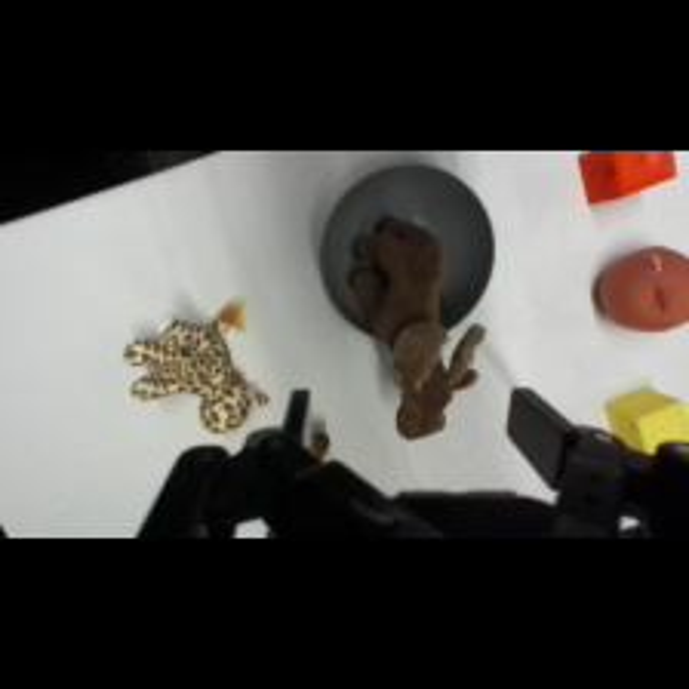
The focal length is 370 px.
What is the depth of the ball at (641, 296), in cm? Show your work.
Real size ~ 8.6 cm
Opposite edges: (641, 250), (641, 330)
Size in pixels = 330 - 250 = 80 px
Distance = focal length * real size / size in pixels = 370 * 8.6 / 80 = 39.8 cm
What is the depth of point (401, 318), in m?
0.363
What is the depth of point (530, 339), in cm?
46.3
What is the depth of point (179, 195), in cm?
41.4
